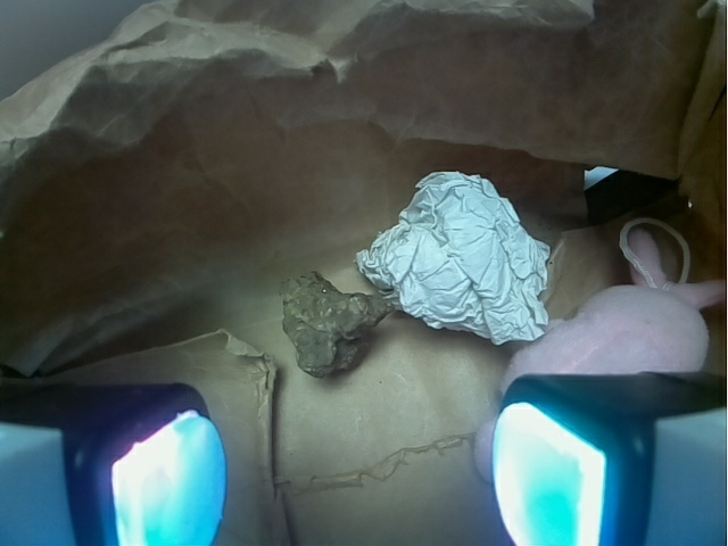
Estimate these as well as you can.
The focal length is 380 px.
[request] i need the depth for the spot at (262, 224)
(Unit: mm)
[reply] 136
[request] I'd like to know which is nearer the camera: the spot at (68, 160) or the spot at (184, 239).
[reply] spot at (68, 160)
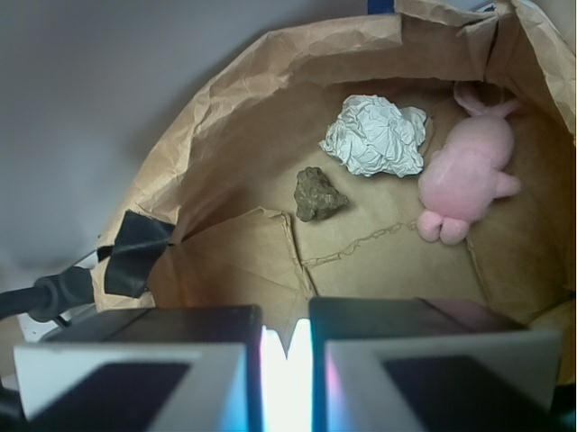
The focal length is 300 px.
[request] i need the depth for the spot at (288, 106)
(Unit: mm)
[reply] 181
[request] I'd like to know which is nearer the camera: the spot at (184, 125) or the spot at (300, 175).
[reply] spot at (184, 125)
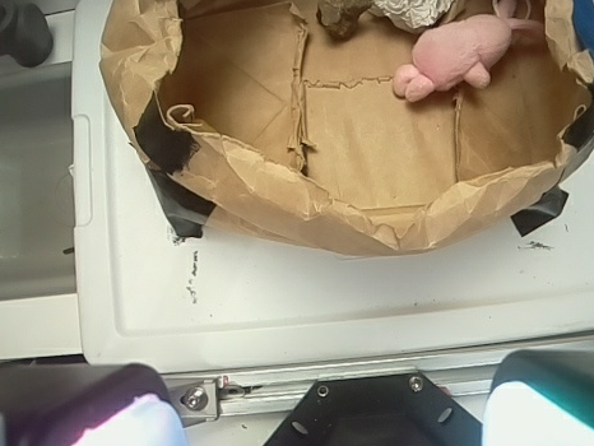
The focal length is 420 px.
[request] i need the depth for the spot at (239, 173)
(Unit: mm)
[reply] 169
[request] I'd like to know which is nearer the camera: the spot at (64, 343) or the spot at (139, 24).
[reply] spot at (139, 24)
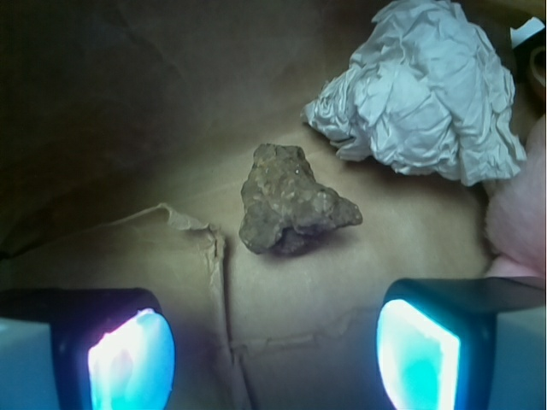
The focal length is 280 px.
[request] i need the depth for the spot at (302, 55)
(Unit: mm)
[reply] 100
